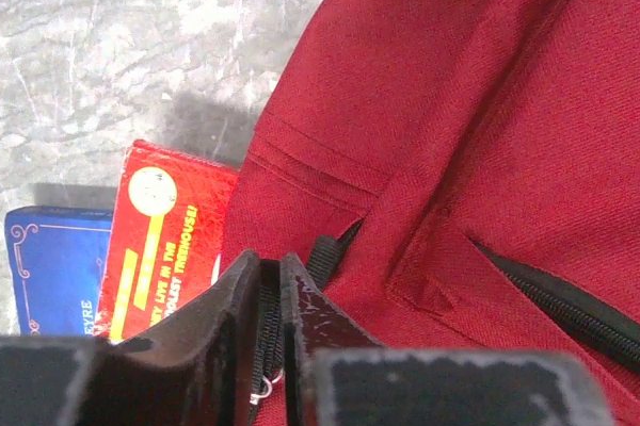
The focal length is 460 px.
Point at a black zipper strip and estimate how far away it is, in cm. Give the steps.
Position in the image: (590, 320)
Edges: (602, 351), (623, 315)
Size in the image = √((623 - 602)² + (351 - 315)²) = 42 px
True size ≈ 1.4 cm
Distance = focal length · true size / size in the image = 460 · 1.4 / 42 = 15.3 cm
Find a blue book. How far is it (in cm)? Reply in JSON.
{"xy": [56, 234], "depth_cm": 25.1}
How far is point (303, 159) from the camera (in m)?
0.184
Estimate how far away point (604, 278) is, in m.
0.155
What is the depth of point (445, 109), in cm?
16.6
